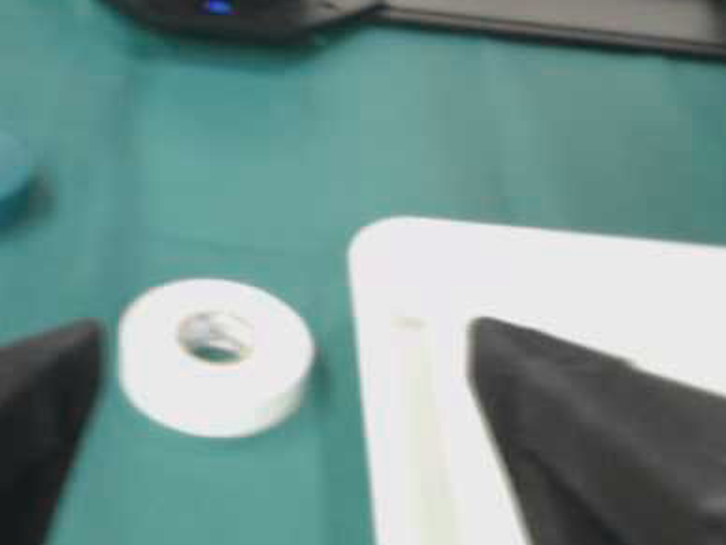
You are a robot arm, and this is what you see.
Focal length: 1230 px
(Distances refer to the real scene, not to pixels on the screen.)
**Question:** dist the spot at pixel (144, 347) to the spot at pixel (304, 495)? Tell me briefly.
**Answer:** Around 8.7 centimetres.

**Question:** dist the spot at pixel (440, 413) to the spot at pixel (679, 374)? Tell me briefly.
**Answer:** Around 12.0 centimetres.

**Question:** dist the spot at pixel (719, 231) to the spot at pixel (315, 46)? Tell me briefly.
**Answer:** Around 26.9 centimetres.

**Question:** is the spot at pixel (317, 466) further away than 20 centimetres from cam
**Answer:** yes

